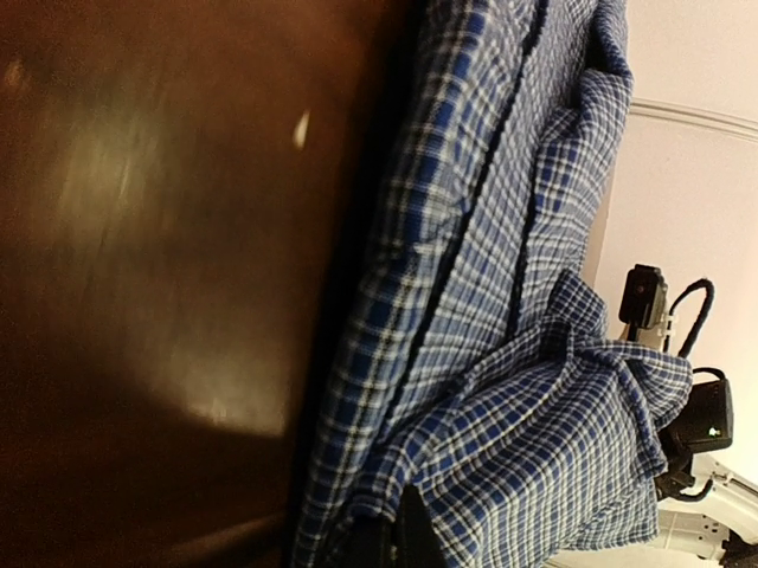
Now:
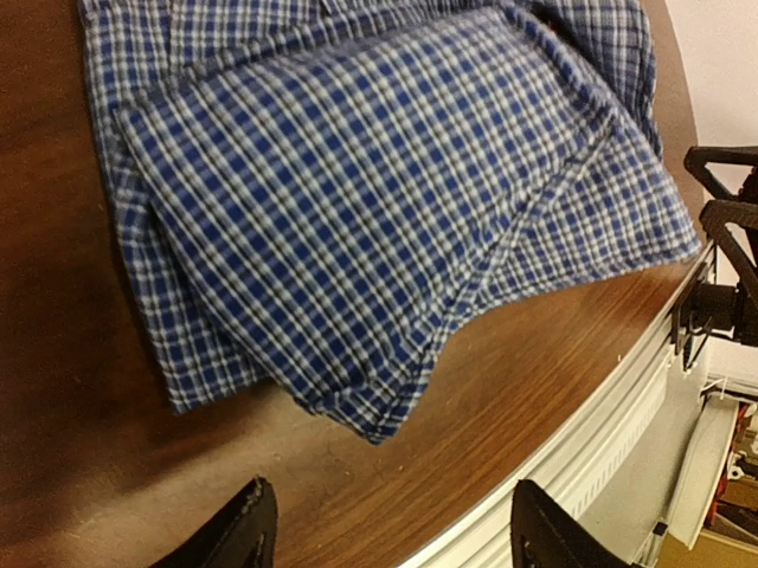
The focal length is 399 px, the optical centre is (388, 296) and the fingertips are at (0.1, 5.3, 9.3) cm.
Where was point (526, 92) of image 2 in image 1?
[619, 460]
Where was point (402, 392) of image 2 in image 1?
out of view
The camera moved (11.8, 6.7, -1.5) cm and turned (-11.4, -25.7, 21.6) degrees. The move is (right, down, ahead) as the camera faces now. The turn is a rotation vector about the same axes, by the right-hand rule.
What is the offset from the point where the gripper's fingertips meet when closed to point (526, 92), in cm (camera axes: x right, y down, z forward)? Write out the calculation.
In image 1: (619, 460)
Lens distortion: too large to triangulate
Depth ≈ 10.0 cm
Right of the camera ≈ 4.0 cm
Down from the camera ≈ -5.8 cm
From the fingertips = (right, down, depth) - fingertips = (4.0, -5.8, 10.0) - (0.1, 5.3, 9.3) = (3.9, -11.1, 0.7) cm
Between the fingers? no
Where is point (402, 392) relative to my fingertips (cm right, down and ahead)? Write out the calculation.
In image 1: out of view, so can't triangulate
Depth ≈ 11.2 cm
Right of the camera = (x - centre x) × depth / focal length = (402 - 388) × 11.2 / 399 = 0.4 cm
Down from the camera = (y - centre y) × depth / focal length = (392 - 296) × 11.2 / 399 = 2.7 cm
From the fingertips = (right, down, depth) - fingertips = (0.4, 2.7, 11.2) - (0.1, 5.3, 9.3) = (0.3, -2.6, 1.9) cm
Between the fingers? no
